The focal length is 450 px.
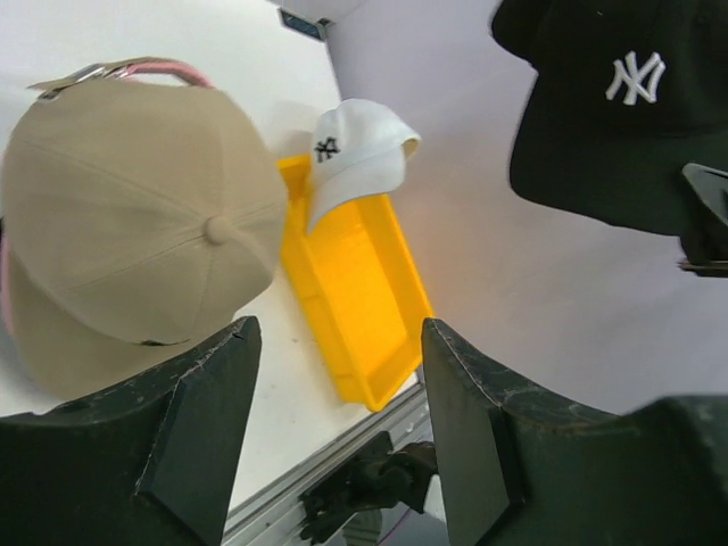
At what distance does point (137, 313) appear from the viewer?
0.270 metres

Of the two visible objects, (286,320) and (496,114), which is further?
(496,114)

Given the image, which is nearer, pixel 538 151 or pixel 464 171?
pixel 538 151

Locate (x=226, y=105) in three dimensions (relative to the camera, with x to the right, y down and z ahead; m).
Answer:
(-0.083, -0.112, 0.289)

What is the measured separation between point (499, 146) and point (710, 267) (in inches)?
17.83

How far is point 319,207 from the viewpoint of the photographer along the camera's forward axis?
22.29 inches

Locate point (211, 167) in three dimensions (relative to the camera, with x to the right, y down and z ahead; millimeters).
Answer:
(-84, -64, 259)

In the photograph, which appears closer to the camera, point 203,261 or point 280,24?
point 203,261

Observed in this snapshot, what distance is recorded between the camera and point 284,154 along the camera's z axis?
2.251 ft

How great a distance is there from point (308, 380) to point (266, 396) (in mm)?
78

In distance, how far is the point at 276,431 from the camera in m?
0.562

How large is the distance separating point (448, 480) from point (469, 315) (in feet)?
2.425

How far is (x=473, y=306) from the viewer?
0.814m

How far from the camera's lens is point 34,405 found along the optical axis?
37.4 cm

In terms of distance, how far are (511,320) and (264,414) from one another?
0.455 meters

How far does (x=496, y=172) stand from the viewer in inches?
29.76

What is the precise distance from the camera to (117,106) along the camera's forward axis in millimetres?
258

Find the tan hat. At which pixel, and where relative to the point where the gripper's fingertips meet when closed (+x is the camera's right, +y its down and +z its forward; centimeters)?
(137, 228), offset (-11.5, -4.4, 9.6)
